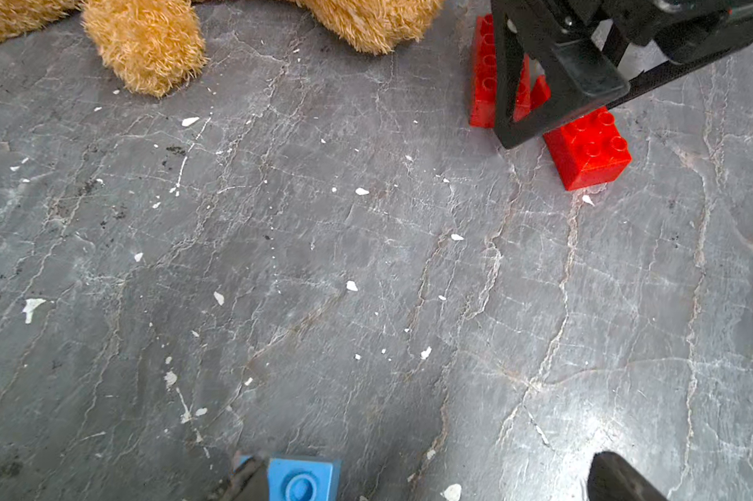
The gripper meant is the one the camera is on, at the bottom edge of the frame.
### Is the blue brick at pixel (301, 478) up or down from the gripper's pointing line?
It's down.

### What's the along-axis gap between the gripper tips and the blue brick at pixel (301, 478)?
1.8 centimetres more.

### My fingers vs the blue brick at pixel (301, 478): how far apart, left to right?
Estimate: 4.2 centimetres left.

